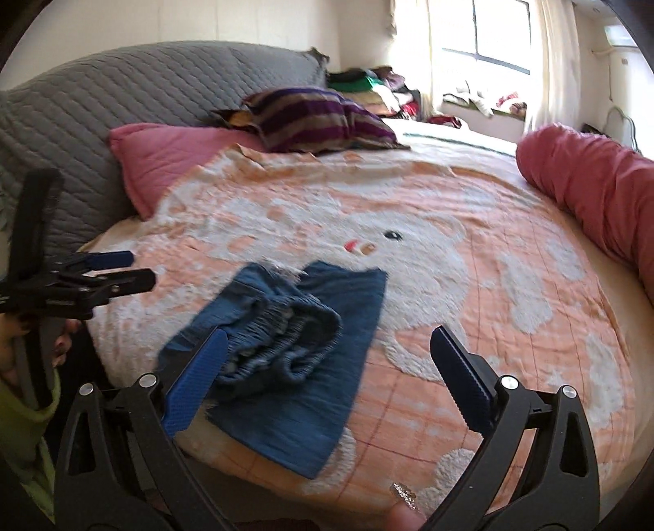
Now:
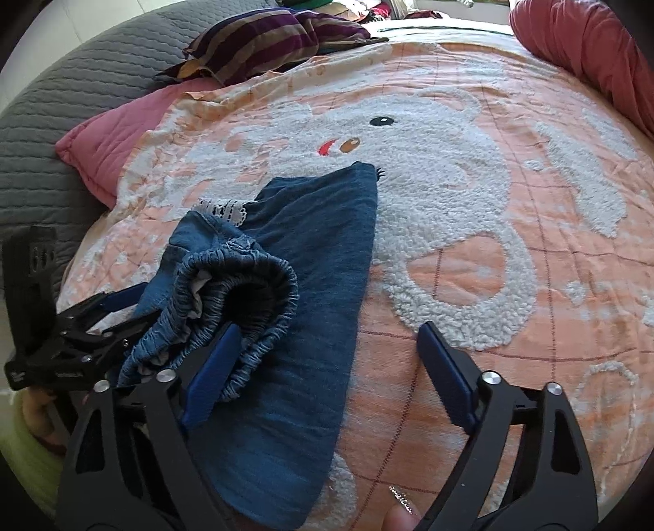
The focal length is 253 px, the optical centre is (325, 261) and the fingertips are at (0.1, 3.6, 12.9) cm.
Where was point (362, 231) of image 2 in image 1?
[376, 309]
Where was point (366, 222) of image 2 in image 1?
[378, 305]
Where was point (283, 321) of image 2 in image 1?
[331, 344]
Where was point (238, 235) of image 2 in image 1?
[301, 292]
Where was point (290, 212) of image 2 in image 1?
[332, 287]
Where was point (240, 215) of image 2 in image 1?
[296, 279]
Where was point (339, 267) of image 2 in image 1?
[361, 325]
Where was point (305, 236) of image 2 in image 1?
[340, 304]
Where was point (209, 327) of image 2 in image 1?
[291, 339]
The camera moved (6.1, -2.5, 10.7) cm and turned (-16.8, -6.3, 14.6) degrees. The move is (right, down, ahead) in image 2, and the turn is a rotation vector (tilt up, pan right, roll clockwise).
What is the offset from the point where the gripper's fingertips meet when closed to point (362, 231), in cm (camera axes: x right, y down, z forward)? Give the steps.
Match in image 1: (376, 309)
Lens distortion: small
With the camera's turn undone = (376, 309) rotated by (16.8, 6.3, -14.6) degrees = (407, 217)
Disparity in x = 407 - 362 = 45 px
Pixels from centre = 407 - 325 = 82 px
Depth = (focal length × move right - pixels from centre × move ahead) / disparity = (253 × 6.1 - 82 × 10.7) / 45 = (1543.3 - 877.4) / 45 = 665.9 / 45 = 14.8 cm
Right of the camera = (x - centre x) × depth / focal length = (362 - 325) × 14.8 / 253 = 2.2 cm
Down from the camera = (y - centre y) × depth / focal length = (231 - 261) × 14.8 / 253 = -1.8 cm
Offset = (right, down, depth) - fingertips = (2.2, -1.8, 14.8) - (0.1, 3.6, 12.9) = (2.1, -5.4, 1.9) cm
Is that point where the fingertips would close? no
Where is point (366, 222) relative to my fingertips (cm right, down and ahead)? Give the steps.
Match in image 1: (378, 305)
Lens distortion: small
With the camera's turn undone = (378, 305) rotated by (16.8, 6.3, -14.6) degrees = (408, 212)
Disparity in x = 408 - 366 = 42 px
Pixels from centre = 408 - 325 = 83 px
Depth = (focal length × move right - pixels from centre × move ahead) / disparity = (253 × 6.1 - 83 × 10.7) / 42 = (1543.3 - 888.1) / 42 = 655.2 / 42 = 15.6 cm
Right of the camera = (x - centre x) × depth / focal length = (366 - 325) × 15.6 / 253 = 2.5 cm
Down from the camera = (y - centre y) × depth / focal length = (222 - 261) × 15.6 / 253 = -2.4 cm
Offset = (right, down, depth) - fingertips = (2.5, -2.4, 15.6) - (0.1, 3.6, 12.9) = (2.4, -6.0, 2.7) cm
Is that point where the fingertips would close? no
